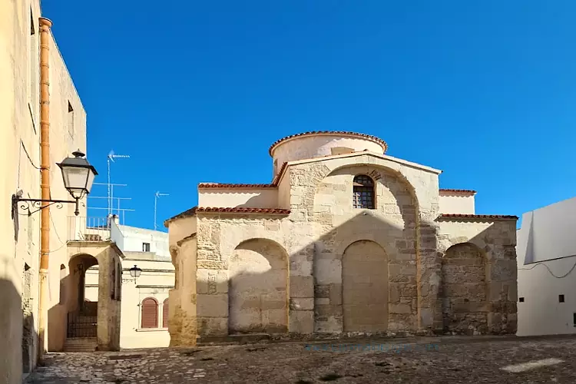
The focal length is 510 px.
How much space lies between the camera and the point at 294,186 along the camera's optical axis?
1557 cm

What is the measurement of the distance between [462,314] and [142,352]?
9.76 metres

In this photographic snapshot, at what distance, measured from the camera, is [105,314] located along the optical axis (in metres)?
15.7

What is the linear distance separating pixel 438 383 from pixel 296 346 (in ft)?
17.6

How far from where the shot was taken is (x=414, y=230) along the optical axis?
1634cm

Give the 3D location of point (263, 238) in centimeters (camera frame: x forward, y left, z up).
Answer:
(1509, 73, -136)

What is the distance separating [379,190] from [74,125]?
10.5 m

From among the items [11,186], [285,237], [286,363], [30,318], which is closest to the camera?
[11,186]

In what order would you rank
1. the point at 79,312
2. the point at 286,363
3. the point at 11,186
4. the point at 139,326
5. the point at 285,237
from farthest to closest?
the point at 139,326 > the point at 79,312 > the point at 285,237 > the point at 286,363 > the point at 11,186

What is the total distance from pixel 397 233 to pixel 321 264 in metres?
2.70

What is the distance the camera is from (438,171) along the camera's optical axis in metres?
16.8

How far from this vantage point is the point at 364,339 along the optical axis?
1524 centimetres

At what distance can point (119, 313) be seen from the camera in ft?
61.2

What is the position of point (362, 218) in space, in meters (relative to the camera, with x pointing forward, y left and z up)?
(15.92, -2.29, -0.82)

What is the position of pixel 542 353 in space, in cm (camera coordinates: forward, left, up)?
(1116, -552, -351)

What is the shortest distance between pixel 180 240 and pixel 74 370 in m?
7.51

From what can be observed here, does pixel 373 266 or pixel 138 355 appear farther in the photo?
pixel 373 266

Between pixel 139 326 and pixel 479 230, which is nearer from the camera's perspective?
pixel 479 230

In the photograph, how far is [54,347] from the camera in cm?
1480

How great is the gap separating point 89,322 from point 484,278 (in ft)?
45.0

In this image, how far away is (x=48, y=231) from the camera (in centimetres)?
1220

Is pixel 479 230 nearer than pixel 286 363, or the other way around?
pixel 286 363

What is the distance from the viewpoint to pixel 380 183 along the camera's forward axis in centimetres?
1630
